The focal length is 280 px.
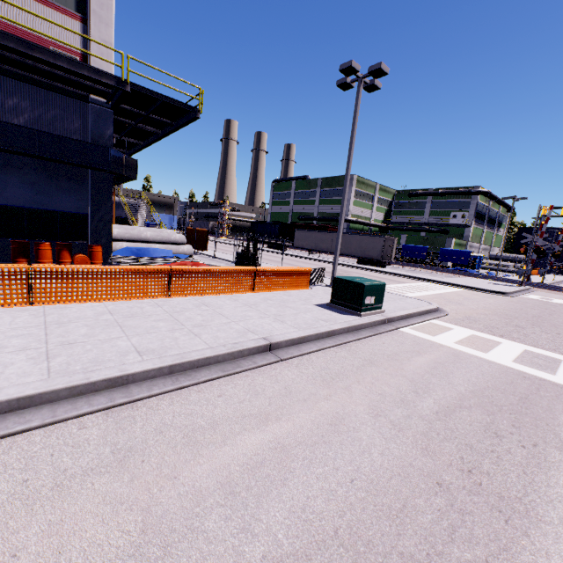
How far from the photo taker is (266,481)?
9.96 ft

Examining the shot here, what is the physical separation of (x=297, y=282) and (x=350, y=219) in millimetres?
43421

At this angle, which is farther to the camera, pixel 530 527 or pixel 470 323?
pixel 470 323

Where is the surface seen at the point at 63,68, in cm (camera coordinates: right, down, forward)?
(-783, -767, 1012)

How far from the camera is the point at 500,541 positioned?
2.67m

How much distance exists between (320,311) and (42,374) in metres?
7.10

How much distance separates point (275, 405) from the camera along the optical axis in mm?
4414

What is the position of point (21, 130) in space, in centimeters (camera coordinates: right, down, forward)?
(-1007, -585, 1091)

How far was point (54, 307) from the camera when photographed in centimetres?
698

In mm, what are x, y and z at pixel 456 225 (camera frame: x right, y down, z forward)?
(31810, -10176, 51281)

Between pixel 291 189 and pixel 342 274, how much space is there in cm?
4703

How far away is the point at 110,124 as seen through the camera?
1362 centimetres

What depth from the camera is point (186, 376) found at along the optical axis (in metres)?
4.82

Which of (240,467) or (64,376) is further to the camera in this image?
(64,376)

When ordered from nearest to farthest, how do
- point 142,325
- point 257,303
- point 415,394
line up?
point 415,394 < point 142,325 < point 257,303

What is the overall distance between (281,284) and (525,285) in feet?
95.1

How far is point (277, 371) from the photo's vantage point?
5.50m

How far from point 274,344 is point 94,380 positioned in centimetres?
336

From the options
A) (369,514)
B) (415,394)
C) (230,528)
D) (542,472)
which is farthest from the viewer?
(415,394)

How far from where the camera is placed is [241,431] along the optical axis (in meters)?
3.75

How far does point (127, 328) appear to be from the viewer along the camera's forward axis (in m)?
6.14

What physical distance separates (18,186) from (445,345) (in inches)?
694

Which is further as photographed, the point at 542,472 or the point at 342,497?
the point at 542,472
